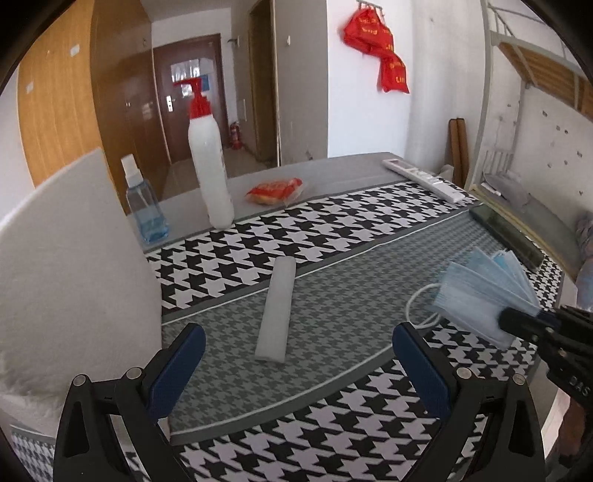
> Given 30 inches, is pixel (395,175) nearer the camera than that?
Yes.
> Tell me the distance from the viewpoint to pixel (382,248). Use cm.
About 25.2 centimeters.
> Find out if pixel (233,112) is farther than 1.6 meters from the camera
Yes.
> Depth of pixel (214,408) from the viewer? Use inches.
About 5.2 inches.
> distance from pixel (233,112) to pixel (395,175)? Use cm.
About 354.3 centimeters.
